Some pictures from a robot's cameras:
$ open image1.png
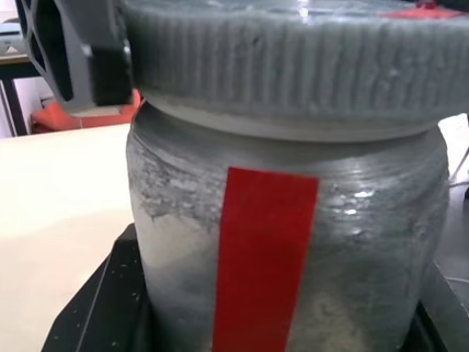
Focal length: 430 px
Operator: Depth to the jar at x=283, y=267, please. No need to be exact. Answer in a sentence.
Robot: I'd estimate 2 in.
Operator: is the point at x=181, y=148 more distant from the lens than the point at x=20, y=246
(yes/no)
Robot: no
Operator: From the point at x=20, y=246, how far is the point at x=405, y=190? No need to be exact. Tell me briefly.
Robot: Looks like 13 in.
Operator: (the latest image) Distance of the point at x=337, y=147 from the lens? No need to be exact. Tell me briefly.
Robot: Maybe 2 in.
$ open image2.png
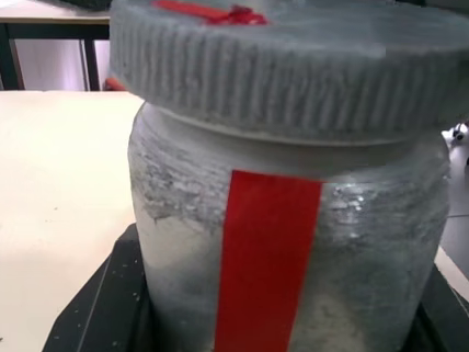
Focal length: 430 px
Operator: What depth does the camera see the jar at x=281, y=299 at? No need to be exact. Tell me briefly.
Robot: Roughly 2 in.
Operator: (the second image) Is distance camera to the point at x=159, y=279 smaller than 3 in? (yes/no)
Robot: yes
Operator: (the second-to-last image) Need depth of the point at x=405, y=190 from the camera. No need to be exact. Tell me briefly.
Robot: About 2 in from the camera.
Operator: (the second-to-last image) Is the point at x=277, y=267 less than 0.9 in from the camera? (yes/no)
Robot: no
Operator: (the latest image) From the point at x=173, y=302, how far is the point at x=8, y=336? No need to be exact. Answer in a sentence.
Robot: My estimate is 7 in.
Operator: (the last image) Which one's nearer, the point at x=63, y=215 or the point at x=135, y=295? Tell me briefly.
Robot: The point at x=135, y=295, I think.
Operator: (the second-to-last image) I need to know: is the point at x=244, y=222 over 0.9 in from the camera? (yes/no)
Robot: yes
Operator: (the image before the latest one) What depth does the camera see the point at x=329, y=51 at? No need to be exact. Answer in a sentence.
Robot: It's 2 in away.
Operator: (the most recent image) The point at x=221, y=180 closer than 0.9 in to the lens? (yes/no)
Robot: no
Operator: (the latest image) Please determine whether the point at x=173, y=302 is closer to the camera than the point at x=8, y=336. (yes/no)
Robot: yes
